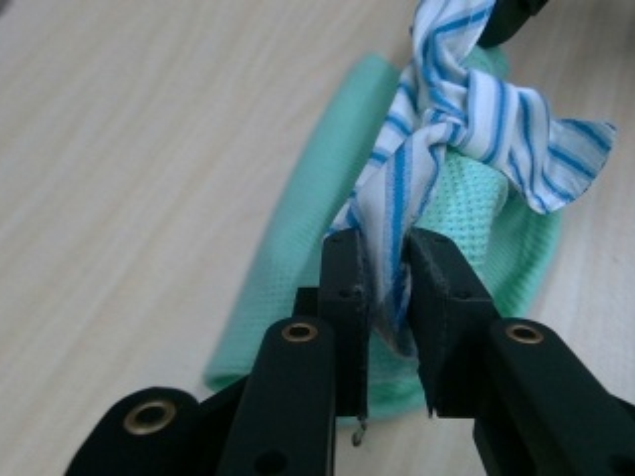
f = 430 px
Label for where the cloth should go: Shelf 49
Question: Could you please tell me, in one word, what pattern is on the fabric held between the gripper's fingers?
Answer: Striped

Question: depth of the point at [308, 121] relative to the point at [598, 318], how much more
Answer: About 2.6 inches.

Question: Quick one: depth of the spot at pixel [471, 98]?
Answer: About 4.4 inches.

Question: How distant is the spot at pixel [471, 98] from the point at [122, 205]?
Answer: About 6.8 inches.

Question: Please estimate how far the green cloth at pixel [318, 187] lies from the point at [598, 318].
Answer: About 5.0 inches.

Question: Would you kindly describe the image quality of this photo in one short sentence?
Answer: The image is somewhat soft and slightly blurry.

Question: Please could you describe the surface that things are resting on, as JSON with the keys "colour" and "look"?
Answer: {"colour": "light beige", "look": "wood grain"}

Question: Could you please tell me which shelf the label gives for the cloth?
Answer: Shelf 49

